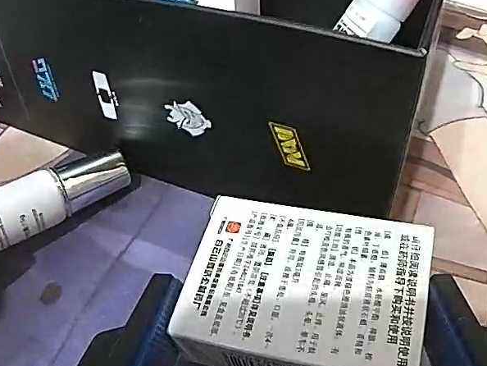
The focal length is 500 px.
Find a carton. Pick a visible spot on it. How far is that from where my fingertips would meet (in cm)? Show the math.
Where the fingertips would meet: pixel (307, 300), depth ≈ 12.9 cm
Carton: pixel (308, 289), depth ≈ 10.9 cm
Forward = object depth - fingertip depth = 10.9 - 12.9 = -2.0 cm
Right of the fingertips ≈ 0.0 cm
Down from the fingertips ≈ -0.8 cm
Total distance = sqrt(forward^2 + right^2 + down^2) = sqrt((-2.0)^2 + 0.0^2 + (-0.8)^2) = 2.2 cm
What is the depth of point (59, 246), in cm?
15.3
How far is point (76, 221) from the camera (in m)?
0.161
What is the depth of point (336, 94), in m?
0.118
